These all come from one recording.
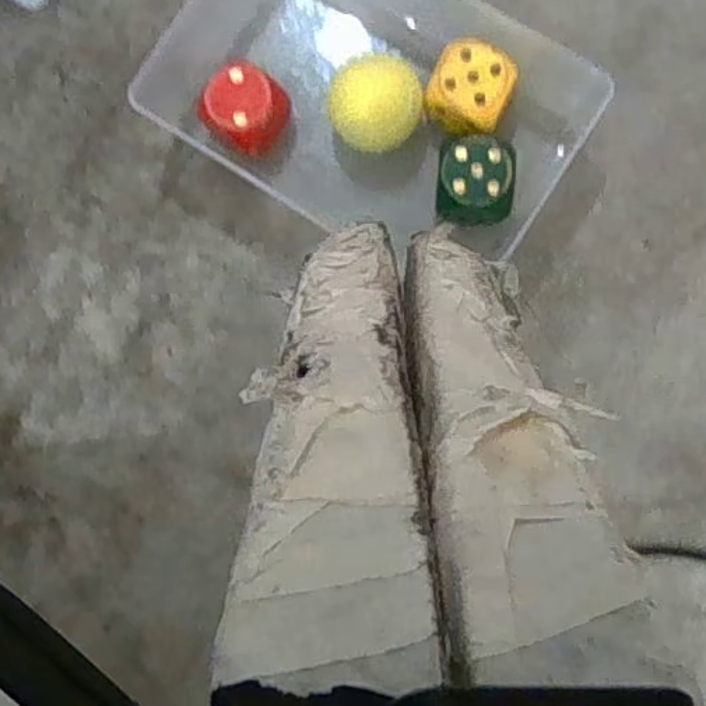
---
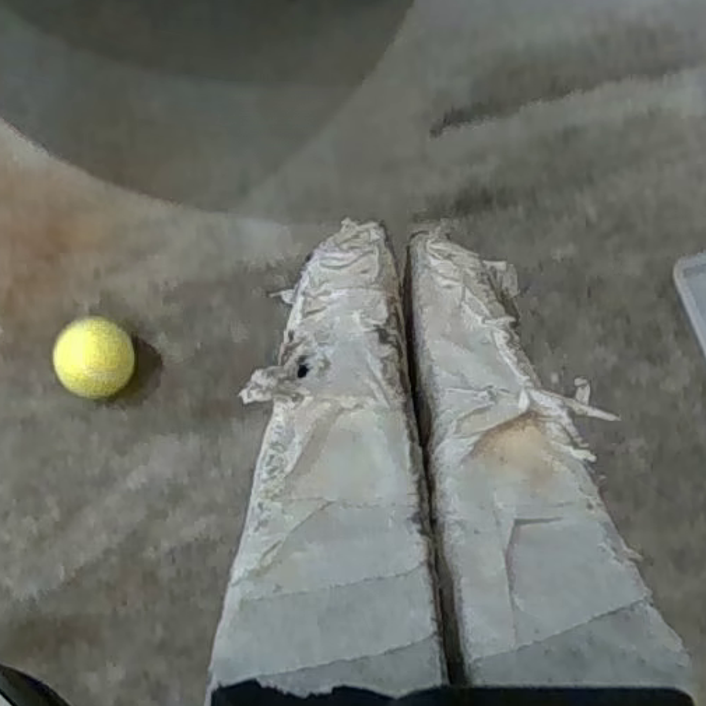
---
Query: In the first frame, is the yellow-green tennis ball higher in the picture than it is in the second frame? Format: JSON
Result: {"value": "yes"}
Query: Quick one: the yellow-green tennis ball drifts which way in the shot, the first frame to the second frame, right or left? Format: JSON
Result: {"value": "left"}
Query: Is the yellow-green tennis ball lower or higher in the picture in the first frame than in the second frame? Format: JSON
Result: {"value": "higher"}
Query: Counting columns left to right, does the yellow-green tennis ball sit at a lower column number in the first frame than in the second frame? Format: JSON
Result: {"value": "no"}
